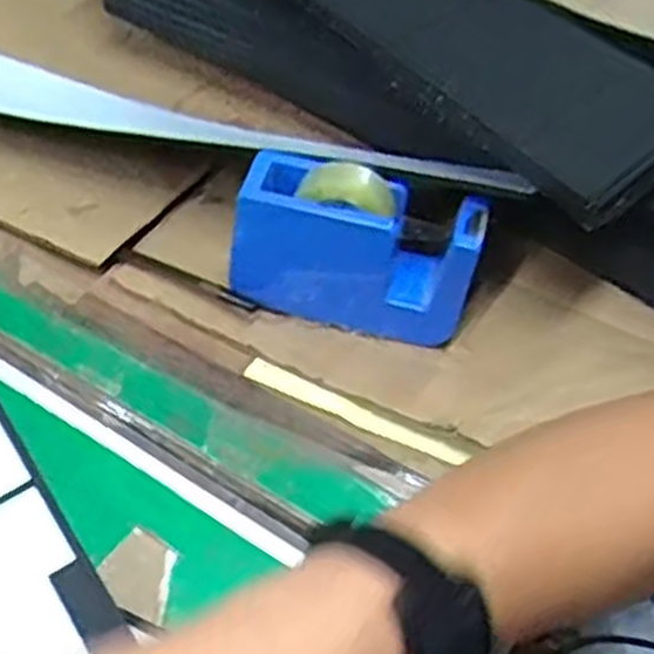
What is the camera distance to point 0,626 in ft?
1.262

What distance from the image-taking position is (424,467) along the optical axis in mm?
485

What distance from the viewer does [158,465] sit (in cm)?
47.2

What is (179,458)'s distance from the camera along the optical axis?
1.566ft

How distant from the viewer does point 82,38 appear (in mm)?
740

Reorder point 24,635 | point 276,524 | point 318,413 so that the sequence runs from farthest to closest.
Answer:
1. point 318,413
2. point 276,524
3. point 24,635

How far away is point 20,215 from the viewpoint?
0.572 metres

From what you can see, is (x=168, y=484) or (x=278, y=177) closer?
(x=168, y=484)

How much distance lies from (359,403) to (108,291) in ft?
0.547

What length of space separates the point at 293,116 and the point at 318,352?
0.725ft

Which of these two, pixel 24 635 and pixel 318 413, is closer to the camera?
pixel 24 635

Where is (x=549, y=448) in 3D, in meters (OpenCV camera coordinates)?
(0.082, 0.046, 0.359)

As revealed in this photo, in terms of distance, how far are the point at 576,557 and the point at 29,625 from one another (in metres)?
0.227

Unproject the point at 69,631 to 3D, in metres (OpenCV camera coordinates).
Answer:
(-0.110, 0.131, 0.379)

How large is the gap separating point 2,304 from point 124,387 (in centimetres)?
9.8

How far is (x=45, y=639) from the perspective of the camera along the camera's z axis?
37.8 cm

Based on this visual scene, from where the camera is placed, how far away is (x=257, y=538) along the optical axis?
17.78 inches

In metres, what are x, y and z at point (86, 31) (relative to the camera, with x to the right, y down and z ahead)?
(-0.190, -0.230, 0.741)

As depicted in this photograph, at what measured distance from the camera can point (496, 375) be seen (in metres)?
0.534

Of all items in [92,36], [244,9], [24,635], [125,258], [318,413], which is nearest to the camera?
[24,635]

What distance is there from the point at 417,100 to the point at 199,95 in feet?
0.594

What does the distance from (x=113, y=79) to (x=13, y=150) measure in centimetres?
14.1

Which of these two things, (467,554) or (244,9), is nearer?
(467,554)
